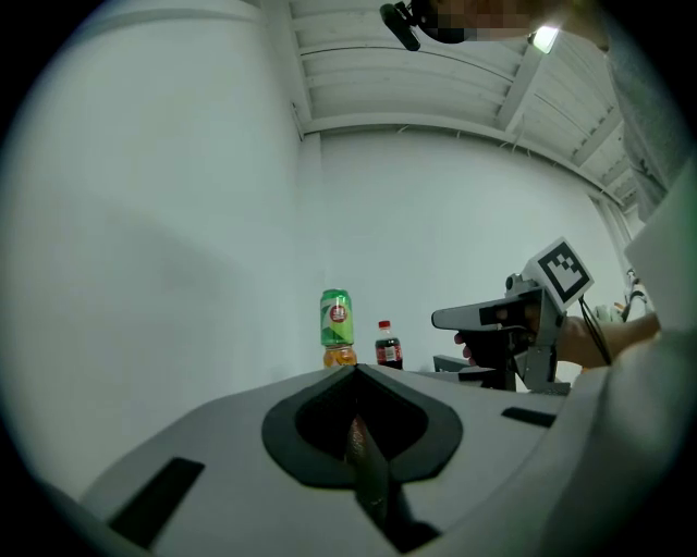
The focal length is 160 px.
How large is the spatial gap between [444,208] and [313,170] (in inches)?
34.35

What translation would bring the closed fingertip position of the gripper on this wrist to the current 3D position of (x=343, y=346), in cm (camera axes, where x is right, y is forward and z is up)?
(-2.3, 17.6, -6.7)

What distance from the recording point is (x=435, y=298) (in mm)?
738

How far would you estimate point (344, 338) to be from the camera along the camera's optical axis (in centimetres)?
28.7

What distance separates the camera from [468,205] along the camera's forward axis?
0.90 m

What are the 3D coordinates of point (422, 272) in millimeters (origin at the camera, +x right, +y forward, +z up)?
(347, 777, 37)

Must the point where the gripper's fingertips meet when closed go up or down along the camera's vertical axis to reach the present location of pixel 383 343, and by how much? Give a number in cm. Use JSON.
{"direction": "down", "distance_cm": 9.2}

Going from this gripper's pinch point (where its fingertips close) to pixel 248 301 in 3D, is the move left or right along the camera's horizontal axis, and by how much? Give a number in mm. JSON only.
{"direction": "left", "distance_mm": 280}

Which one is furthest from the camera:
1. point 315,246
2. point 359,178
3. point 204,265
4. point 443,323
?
point 359,178

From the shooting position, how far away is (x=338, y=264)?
0.80m

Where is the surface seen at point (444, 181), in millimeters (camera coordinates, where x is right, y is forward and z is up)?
(648, 958, 693)

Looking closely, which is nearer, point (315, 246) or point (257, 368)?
point (257, 368)

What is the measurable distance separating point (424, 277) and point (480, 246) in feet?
1.45

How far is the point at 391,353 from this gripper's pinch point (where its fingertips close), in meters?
0.27

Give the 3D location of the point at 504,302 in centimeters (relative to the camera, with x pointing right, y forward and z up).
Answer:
(15.4, 13.0, -2.3)

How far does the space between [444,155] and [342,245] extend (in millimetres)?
1198

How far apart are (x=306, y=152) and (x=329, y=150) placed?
0.19 meters

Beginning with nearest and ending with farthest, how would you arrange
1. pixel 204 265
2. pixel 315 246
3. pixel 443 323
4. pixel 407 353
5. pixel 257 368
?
pixel 443 323 → pixel 204 265 → pixel 257 368 → pixel 407 353 → pixel 315 246

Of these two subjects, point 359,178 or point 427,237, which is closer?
point 427,237

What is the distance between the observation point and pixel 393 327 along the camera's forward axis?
70.8 centimetres

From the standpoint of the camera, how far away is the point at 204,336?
0.769ft

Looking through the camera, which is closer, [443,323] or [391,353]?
[443,323]

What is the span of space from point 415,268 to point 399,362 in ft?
1.80

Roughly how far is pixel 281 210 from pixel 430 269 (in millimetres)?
761

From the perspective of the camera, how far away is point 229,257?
0.34 m

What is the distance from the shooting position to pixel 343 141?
3.652 feet

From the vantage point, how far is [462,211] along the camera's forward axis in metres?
0.88
